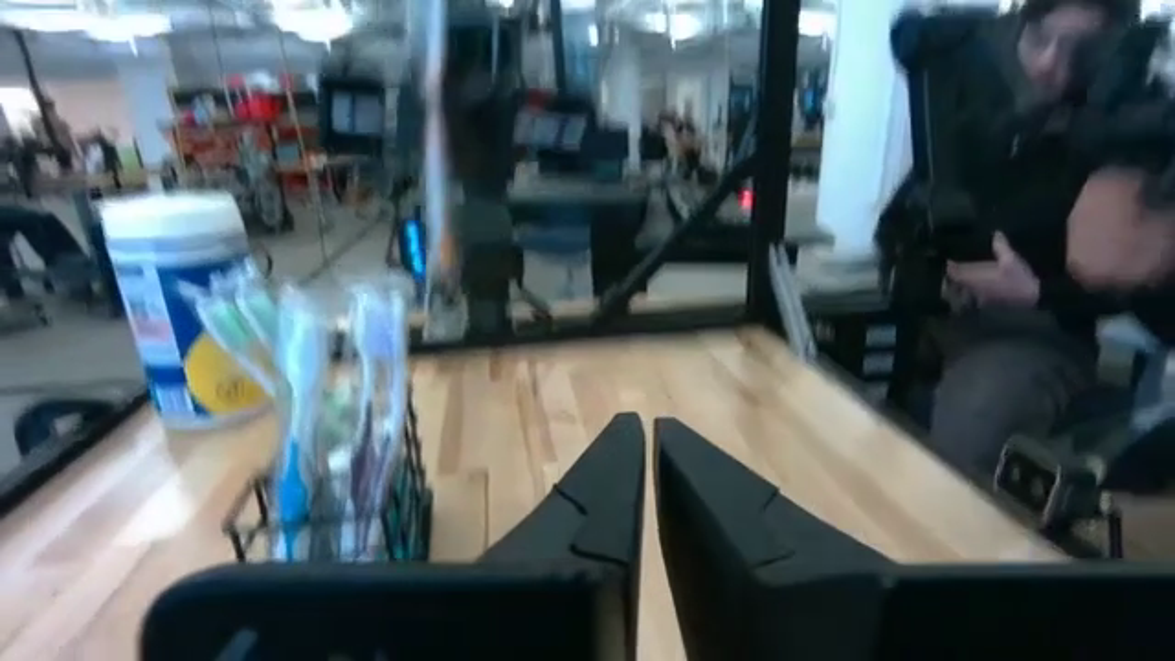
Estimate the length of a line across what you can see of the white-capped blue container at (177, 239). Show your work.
True span ≈ 23.9 cm
Opposite edges: (165, 193), (223, 425)
Span in the image = √((223 − 165)² + (425 − 193)²) = 239 px
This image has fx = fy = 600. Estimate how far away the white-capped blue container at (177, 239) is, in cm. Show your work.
Distance from the camera = focal length × true span / span in the image = 600 × 23.9 / 239 = 60.0 cm
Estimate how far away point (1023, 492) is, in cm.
43.9
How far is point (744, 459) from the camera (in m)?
0.547
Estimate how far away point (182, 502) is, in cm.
50.1
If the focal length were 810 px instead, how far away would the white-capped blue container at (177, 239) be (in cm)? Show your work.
Distance from the camera = focal length × true span / span in the image = 810 × 23.9 / 239 = 81.0 cm
